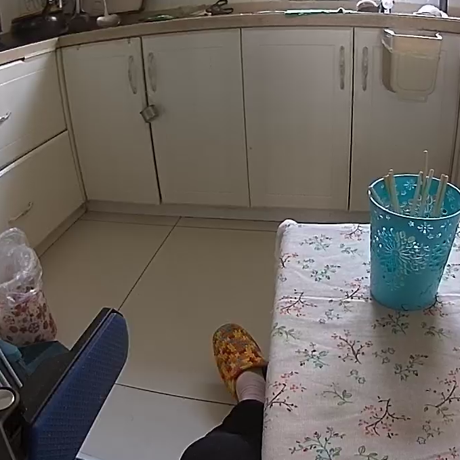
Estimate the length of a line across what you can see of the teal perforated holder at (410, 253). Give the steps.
Physical size ≈ 10.7 cm
Edge pixels: (370, 243), (451, 248)
Size in the image = √((451 − 370)² + (248 − 243)²) = 81 px
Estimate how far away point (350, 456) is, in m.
0.350
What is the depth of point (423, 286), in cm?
53.4
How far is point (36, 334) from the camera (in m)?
0.951
